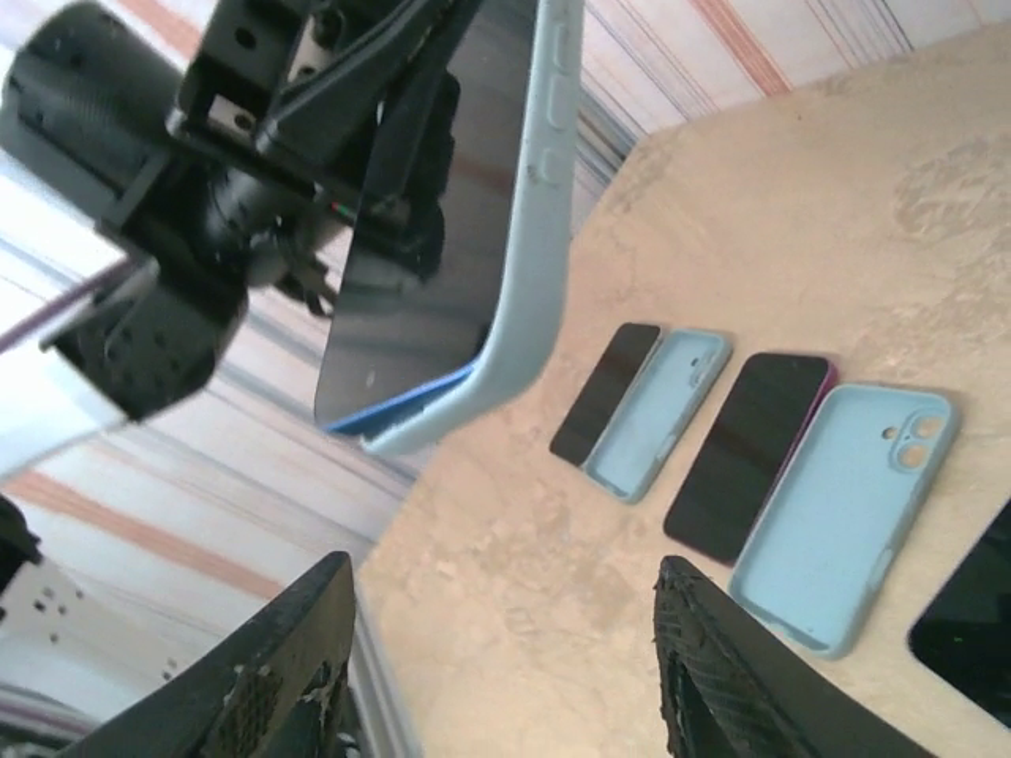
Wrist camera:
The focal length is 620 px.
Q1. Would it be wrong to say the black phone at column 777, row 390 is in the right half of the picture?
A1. No

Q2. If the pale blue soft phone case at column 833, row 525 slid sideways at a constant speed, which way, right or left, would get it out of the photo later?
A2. Left

